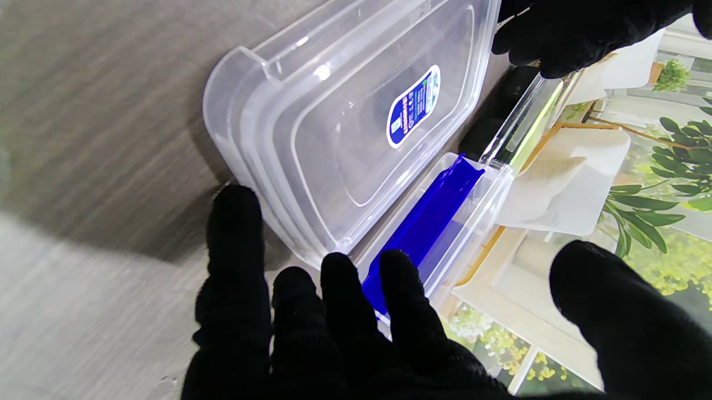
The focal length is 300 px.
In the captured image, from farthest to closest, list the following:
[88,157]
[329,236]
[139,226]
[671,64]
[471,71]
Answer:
[671,64]
[471,71]
[329,236]
[139,226]
[88,157]

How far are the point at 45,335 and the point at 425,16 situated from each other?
0.686 ft

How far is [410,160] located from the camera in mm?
241

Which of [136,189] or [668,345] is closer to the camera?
[668,345]

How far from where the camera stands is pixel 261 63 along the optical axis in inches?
4.10

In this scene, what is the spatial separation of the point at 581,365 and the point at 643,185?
14.05 inches

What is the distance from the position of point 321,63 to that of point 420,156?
0.462 feet

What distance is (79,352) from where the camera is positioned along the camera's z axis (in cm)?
10.2

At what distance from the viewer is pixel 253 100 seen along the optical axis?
4.26 inches

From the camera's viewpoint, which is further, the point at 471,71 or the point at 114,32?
the point at 471,71

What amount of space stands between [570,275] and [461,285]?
0.538 m

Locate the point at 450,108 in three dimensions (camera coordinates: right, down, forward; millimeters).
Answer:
(74, -75, 257)

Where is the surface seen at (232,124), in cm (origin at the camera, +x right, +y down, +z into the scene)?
(-4.6, -2.5, 10.6)

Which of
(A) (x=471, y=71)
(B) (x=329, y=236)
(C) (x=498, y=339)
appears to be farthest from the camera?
(C) (x=498, y=339)

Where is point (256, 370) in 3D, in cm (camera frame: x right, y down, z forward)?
(-2.3, 3.7, 6.4)

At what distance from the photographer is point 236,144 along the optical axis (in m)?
0.112

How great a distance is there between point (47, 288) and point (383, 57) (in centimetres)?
15.6

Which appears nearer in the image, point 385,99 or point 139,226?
point 139,226

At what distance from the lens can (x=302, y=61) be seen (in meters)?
0.117

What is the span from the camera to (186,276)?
124 mm

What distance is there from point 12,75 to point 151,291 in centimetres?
8.1

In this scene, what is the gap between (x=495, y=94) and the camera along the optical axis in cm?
35.1

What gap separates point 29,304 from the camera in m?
0.082
